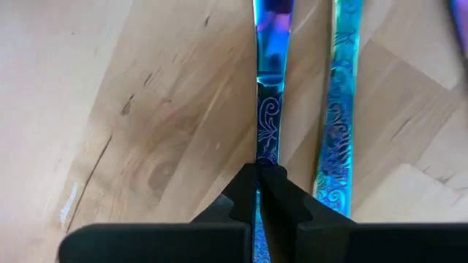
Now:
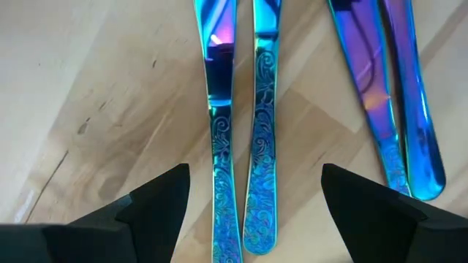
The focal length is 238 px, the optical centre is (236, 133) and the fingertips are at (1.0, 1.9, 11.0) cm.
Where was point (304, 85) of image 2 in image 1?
[389, 34]
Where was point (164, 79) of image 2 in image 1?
[220, 39]
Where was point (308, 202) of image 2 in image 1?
[388, 178]
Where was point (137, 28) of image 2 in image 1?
out of view
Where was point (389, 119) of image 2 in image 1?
out of view
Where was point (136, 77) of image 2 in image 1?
[186, 40]
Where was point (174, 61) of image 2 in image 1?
[230, 15]
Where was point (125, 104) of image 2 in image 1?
[175, 73]
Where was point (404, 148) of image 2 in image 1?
out of view
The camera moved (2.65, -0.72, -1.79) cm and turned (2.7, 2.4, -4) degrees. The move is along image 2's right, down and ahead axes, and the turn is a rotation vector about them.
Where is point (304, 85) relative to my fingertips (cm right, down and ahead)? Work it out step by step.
Same point in image 1: (389, 34)
Lens distortion: small
With the camera's turn undone = (389, 34) rotated by (-2.7, -2.4, 4) degrees = (379, 59)
Parallax in x = 379 - 304 = 75 px
Pixels from centre = 379 - 236 = 143 px
Depth = (focal length * move right - pixels from centre * move ahead) / parallax = (238 * 2.65 - 143 * (-1.79)) / 75 = (630.7 - (-255.97)) / 75 = 886.67 / 75 = 11.8 cm
Right of the camera = (x - centre x) * depth / focal length = (304 - 236) * 11.8 / 238 = 3.4 cm
Down from the camera = (y - centre y) * depth / focal length = (85 - 133) * 11.8 / 238 = -2.4 cm
From the fingertips = (right, down, depth) - fingertips = (3.4, -2.4, 11.8) - (1.0, 1.9, 11.0) = (2.4, -4.3, 0.8) cm
Between the fingers? no
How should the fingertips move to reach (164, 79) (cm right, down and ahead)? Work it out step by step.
Same point in image 1: (220, 39)
Lens distortion: small
With the camera's turn undone = (220, 39) rotated by (-2.7, -2.4, 4) degrees = (216, 50)
Parallax in x = 216 - 164 = 52 px
Pixels from centre = 216 - 236 = -20 px
Depth = (focal length * move right - pixels from centre * move ahead) / parallax = (238 * 2.65 - (-20) * (-1.79)) / 52 = (630.7 - 35.8) / 52 = 594.9 / 52 = 11.4 cm
Right of the camera = (x - centre x) * depth / focal length = (164 - 236) * 11.4 / 238 = -3.4 cm
Down from the camera = (y - centre y) * depth / focal length = (79 - 133) * 11.4 / 238 = -2.6 cm
From the fingertips = (right, down, depth) - fingertips = (-3.4, -2.6, 11.4) - (1.0, 1.9, 11.0) = (-4.4, -4.5, 0.4) cm
Between the fingers? no
